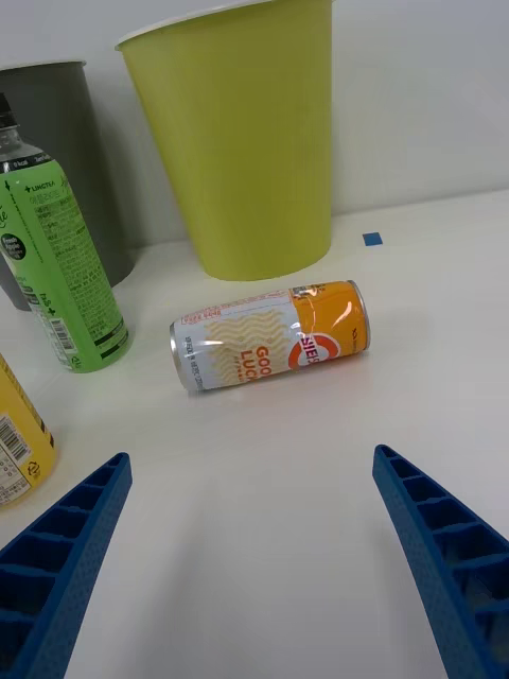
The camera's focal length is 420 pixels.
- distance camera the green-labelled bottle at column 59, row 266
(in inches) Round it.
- It's 12 in away.
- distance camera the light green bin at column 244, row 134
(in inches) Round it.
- It's 14 in away.
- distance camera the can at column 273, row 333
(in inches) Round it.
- It's 11 in away.
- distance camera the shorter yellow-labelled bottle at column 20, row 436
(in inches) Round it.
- It's 9 in away.
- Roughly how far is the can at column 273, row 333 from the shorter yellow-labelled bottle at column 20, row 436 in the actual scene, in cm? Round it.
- It comes to 16 cm.
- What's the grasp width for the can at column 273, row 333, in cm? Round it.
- About 6 cm, judging by the image.
